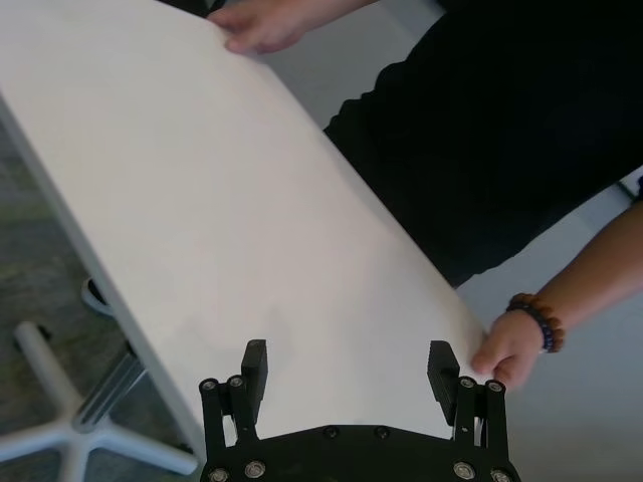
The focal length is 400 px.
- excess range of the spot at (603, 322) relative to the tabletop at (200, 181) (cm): 86.4
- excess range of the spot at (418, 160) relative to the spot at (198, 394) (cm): 38.3
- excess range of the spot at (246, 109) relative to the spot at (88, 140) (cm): 18.7
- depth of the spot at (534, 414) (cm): 134.9
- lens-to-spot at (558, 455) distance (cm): 133.5
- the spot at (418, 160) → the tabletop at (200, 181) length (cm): 37.1
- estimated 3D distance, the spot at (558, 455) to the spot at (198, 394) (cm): 156.1
